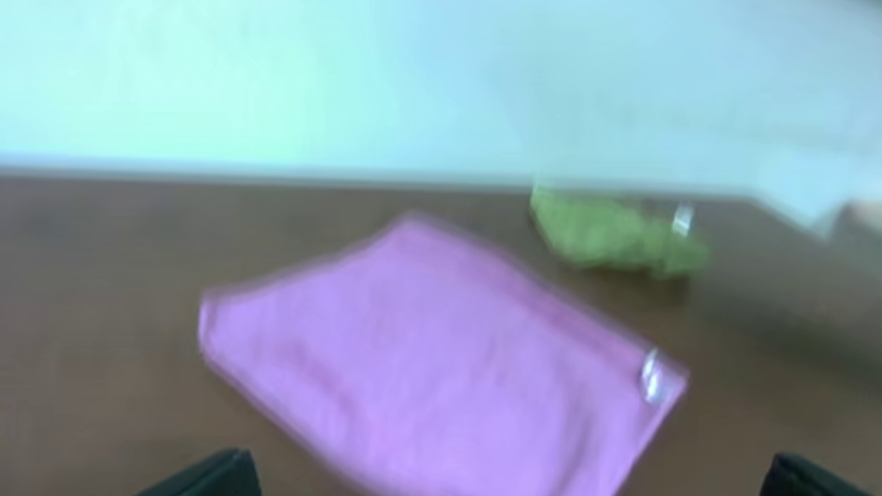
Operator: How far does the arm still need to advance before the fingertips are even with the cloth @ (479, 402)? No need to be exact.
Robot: 0.24m
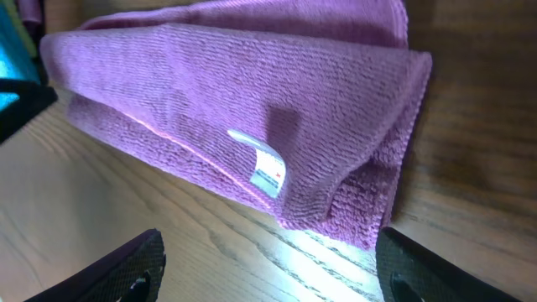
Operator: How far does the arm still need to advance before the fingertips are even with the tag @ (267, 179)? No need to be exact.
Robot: 0.04m
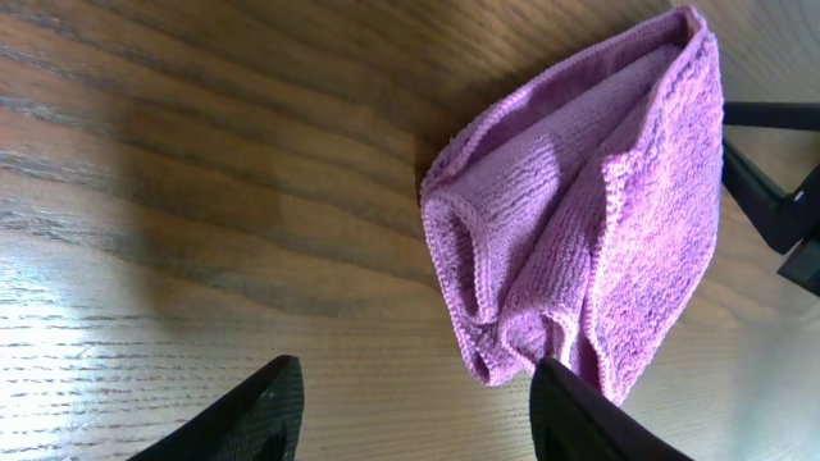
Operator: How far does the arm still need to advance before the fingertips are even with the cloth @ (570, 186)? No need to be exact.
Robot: 0.06m
